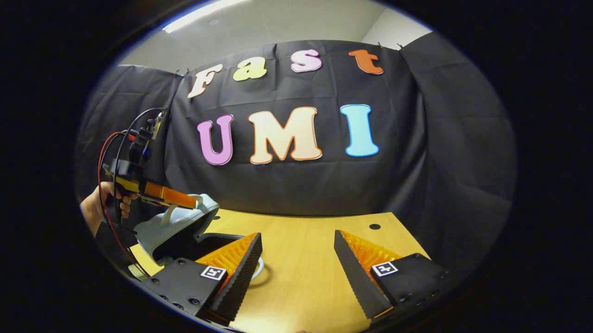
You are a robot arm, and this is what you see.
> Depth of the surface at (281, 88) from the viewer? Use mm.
742 mm from the camera.
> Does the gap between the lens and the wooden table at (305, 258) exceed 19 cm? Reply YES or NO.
YES
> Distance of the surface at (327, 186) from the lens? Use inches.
It's 30.5 in away.
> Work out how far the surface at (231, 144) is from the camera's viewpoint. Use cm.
About 77.4 cm.
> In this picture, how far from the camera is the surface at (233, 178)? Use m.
Somewhere near 0.818 m.
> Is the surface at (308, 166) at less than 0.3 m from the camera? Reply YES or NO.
NO
